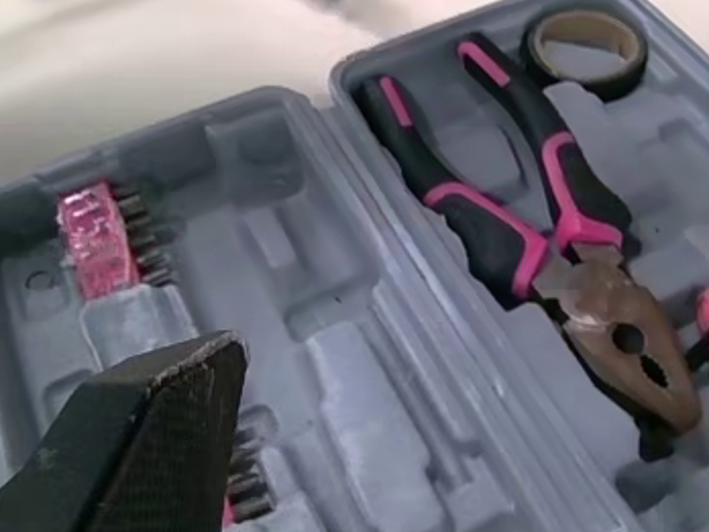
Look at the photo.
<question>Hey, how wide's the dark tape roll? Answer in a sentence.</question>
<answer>It measures about 1.7 inches.</answer>
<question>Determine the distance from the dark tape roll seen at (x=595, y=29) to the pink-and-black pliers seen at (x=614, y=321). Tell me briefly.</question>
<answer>About 5.0 inches apart.</answer>
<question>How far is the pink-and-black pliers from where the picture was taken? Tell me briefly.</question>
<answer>8.4 inches from the camera.</answer>
